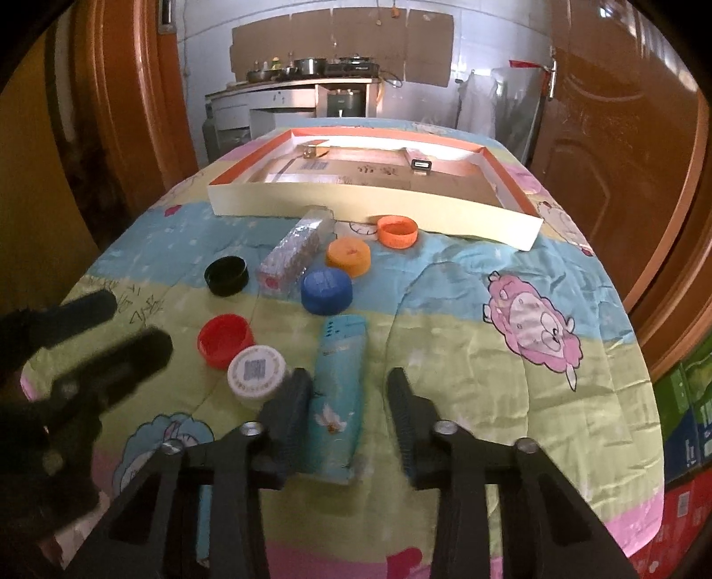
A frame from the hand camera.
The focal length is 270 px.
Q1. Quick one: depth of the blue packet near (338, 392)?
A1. About 4.4 inches.

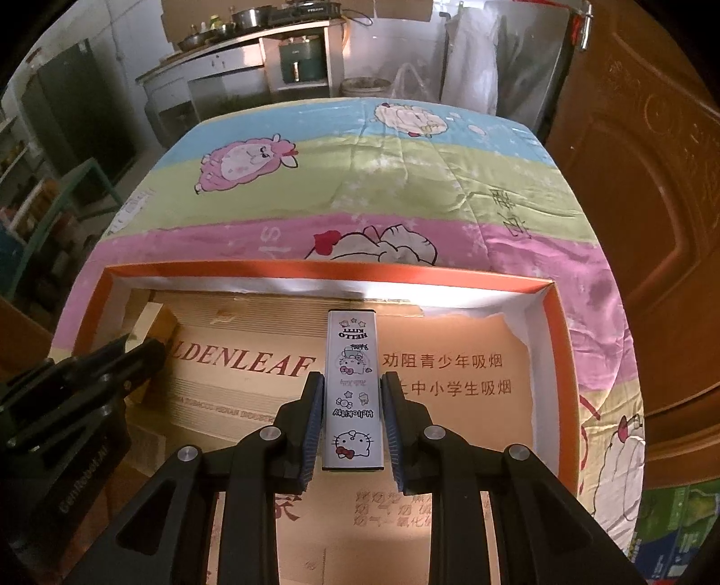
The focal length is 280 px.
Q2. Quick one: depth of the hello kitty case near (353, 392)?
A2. About 4.6 inches.

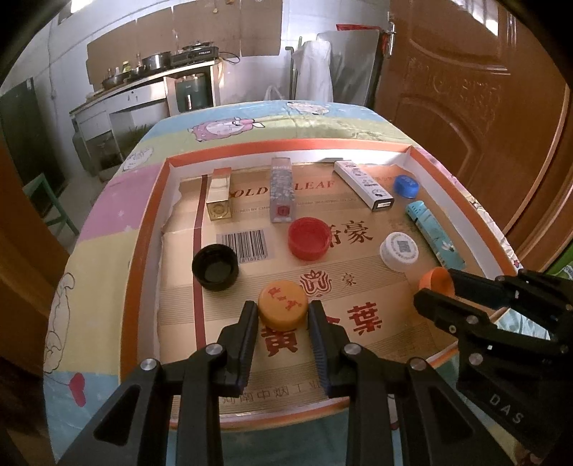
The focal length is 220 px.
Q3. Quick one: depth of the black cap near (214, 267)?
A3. About 5.5 inches.

